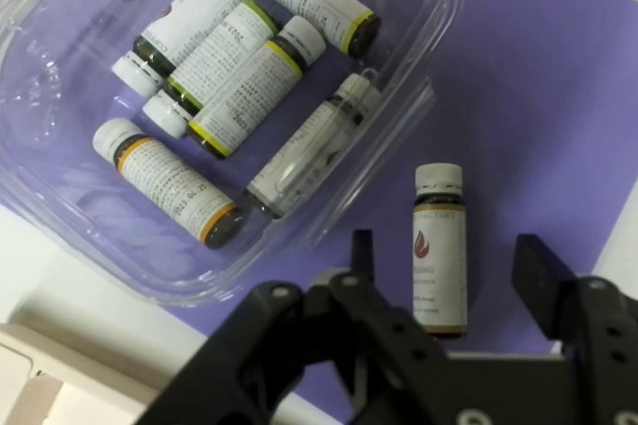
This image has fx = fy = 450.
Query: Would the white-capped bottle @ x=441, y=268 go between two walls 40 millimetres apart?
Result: Yes
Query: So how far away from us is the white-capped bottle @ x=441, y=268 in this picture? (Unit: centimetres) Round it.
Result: 20 centimetres
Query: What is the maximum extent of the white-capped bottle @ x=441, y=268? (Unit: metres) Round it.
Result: 0.08 metres
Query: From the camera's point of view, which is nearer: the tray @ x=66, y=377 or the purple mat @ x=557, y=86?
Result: The tray
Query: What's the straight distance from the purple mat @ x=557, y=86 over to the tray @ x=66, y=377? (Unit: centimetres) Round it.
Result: 27 centimetres
